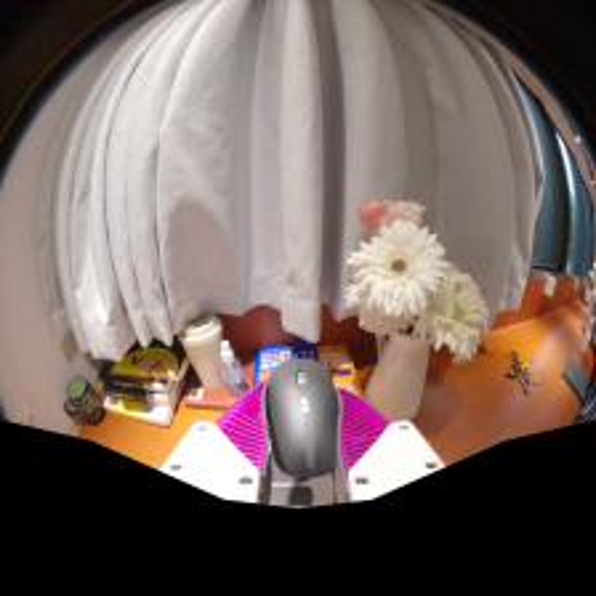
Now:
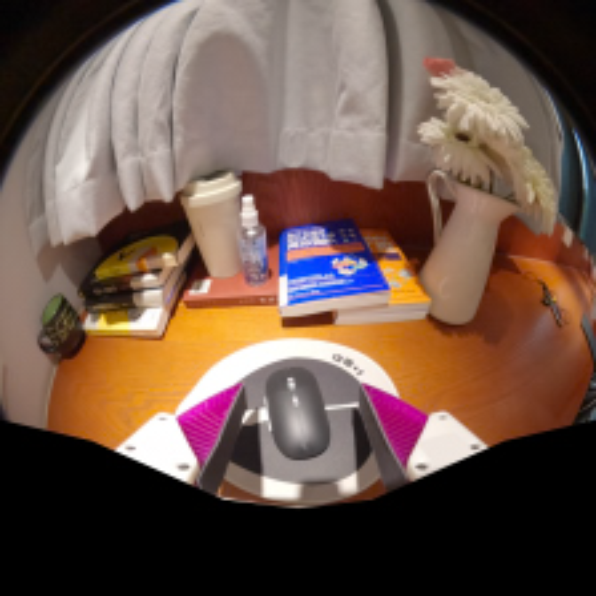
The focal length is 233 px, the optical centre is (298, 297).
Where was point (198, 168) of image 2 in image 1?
[188, 316]
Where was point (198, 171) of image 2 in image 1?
[188, 317]
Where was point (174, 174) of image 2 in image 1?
[171, 325]
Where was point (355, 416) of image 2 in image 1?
[297, 490]
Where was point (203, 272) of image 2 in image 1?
[197, 383]
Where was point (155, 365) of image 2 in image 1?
[165, 446]
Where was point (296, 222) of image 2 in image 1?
[269, 342]
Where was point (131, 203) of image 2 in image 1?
[143, 342]
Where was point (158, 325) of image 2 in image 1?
[166, 419]
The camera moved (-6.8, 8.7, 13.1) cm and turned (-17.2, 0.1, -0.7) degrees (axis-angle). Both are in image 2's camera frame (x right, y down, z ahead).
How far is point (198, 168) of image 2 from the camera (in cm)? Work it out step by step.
Match in image 1: (188, 316)
Lens distortion: too large to triangulate
Depth ≈ 25.3 cm
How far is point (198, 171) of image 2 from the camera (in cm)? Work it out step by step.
Match in image 1: (188, 317)
Lens distortion: too large to triangulate
Depth ≈ 25.7 cm
